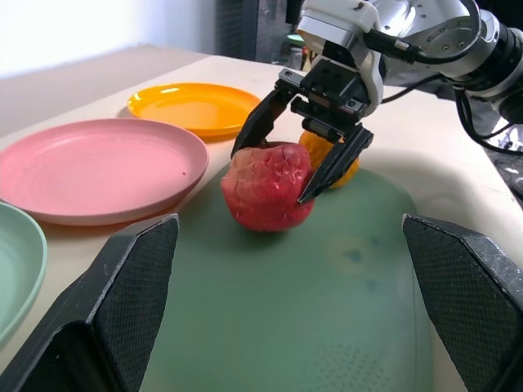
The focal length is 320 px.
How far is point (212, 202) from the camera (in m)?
0.304
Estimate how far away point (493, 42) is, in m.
0.269
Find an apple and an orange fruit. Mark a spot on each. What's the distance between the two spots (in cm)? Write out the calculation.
Apple: pixel (269, 186), depth ≈ 22.8 cm
Orange fruit: pixel (314, 145), depth ≈ 31.5 cm
Difference across the image ≈ 6.3 cm
Depth difference = 31.5 - 22.8 = 8.7 cm
Straight-line distance = √(difference across the image² + depth difference²) = √(6.3² + 8.7²) = 10.7 cm
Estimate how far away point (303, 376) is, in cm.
17.9
